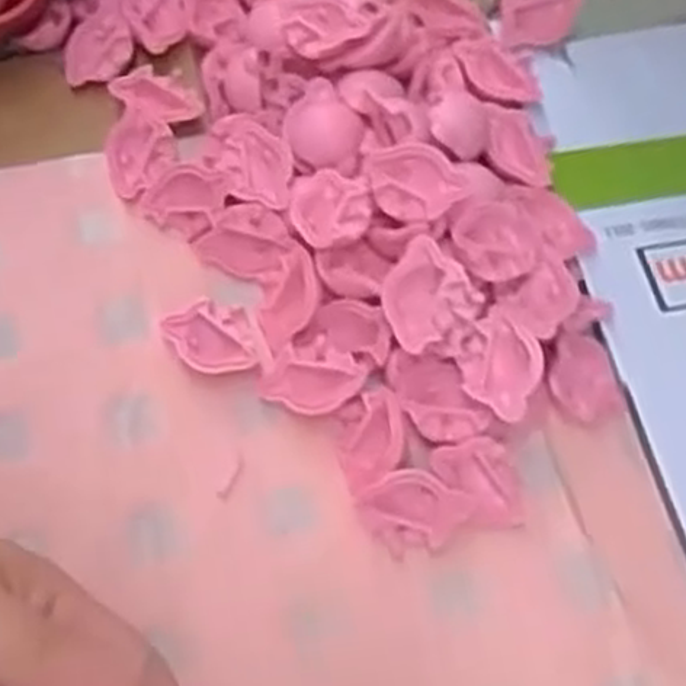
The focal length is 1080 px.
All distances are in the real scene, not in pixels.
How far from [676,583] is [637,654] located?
2.9 cm

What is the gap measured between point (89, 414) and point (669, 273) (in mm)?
222

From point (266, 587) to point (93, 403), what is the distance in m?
0.087

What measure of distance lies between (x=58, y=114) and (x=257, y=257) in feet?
0.343

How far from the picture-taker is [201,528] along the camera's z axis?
0.374 m

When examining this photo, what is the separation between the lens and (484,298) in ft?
1.273

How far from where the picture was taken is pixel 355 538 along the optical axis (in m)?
0.381

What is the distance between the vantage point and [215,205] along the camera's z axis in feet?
1.334

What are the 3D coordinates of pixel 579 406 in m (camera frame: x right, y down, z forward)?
(0.081, 0.021, 0.406)

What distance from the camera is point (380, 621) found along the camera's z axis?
1.229 feet

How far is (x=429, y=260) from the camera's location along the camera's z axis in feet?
1.231

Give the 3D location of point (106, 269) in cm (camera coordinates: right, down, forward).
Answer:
(-9.0, -2.8, 40.2)

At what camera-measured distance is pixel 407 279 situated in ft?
1.229

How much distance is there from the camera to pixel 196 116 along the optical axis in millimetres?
424

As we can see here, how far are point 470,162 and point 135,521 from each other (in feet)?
0.581

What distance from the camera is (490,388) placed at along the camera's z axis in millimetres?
388

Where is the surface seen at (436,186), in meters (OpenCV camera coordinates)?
(0.032, -0.056, 0.391)

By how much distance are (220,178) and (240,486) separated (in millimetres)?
116
